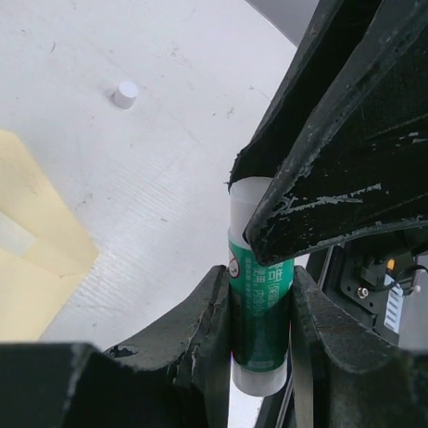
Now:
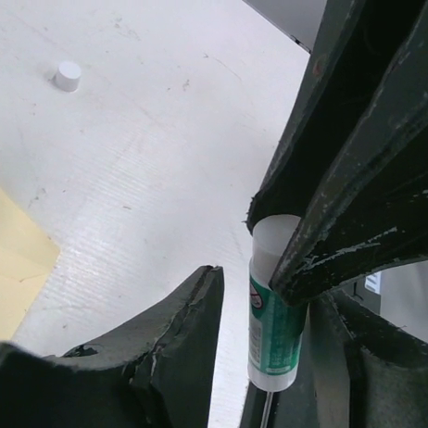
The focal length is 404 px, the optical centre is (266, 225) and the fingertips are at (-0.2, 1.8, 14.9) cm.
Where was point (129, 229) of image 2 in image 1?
[163, 240]
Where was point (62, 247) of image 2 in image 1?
[101, 250]
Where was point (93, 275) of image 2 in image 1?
[125, 280]
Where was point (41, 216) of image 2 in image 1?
[85, 219]
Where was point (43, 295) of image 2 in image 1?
[78, 293]
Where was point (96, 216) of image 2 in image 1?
[135, 225]
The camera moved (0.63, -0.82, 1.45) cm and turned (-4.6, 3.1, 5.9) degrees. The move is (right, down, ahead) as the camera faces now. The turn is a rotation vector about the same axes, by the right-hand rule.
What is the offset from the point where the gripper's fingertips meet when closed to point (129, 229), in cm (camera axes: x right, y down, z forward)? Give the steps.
Match in image 1: (163, 240)
Lens distortion: small, but the shift is too small to rely on once the turn is undone
Depth by eye ≈ 36.7 cm
Right of the camera ≈ -12.6 cm
Down from the camera ≈ 0.3 cm
Offset = (right, down, depth) − fingertips = (-12.6, 0.3, 36.7) − (-0.2, 1.8, 14.9) = (-12.4, -1.5, 21.8) cm
If I closed now, would that point be between the fingertips? no
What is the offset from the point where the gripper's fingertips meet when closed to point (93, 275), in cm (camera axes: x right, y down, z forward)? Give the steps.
Match in image 1: (125, 280)
Lens distortion: small, but the shift is too small to rely on once the turn is undone
Depth by eye ≈ 33.6 cm
Right of the camera ≈ -14.6 cm
Down from the camera ≈ 4.2 cm
Offset = (right, down, depth) − fingertips = (-14.6, 4.2, 33.6) − (-0.2, 1.8, 14.9) = (-14.4, 2.4, 18.7) cm
If I closed now, would that point be between the fingertips? no
